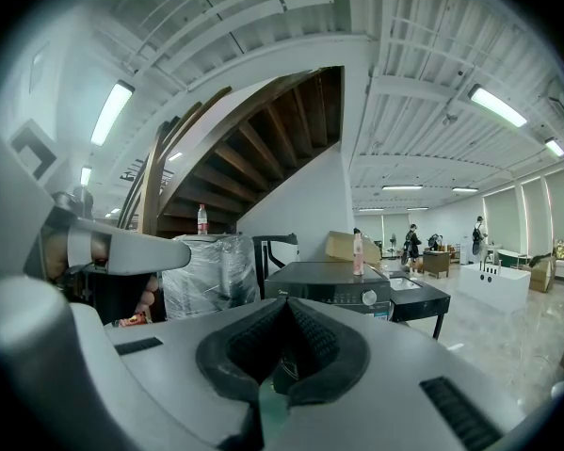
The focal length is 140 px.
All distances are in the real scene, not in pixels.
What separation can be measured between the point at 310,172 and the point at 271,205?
777 mm

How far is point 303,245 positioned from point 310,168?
46.32 inches

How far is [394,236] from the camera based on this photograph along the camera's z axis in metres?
4.005

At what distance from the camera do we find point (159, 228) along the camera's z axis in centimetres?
131.8

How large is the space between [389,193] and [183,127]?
500.8cm

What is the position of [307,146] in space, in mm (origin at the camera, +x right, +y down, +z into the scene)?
(333, -1062, 1749)

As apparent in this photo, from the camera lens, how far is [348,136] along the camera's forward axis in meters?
1.638

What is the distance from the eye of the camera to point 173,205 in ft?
4.339

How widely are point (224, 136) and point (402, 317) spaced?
1.935 m

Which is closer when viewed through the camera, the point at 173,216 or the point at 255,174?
the point at 173,216

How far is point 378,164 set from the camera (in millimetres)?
2473

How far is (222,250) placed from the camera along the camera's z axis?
84.8 centimetres

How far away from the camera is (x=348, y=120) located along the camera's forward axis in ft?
4.407

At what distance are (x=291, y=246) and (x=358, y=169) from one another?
2601 mm

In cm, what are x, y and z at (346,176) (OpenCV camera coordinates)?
(101.1, -78.5, 207.5)

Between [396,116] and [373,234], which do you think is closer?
[396,116]

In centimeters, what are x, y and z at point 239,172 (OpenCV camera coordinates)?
(-46.8, -58.1, 148.9)

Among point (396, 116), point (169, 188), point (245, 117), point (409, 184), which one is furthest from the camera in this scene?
point (409, 184)

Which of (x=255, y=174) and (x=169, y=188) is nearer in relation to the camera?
(x=169, y=188)

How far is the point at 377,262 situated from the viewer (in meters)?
1.159

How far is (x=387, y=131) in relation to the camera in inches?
65.20

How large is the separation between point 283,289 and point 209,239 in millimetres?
561

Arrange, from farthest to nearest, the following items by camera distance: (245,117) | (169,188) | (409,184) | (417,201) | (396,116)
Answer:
(417,201) > (409,184) > (396,116) > (169,188) > (245,117)
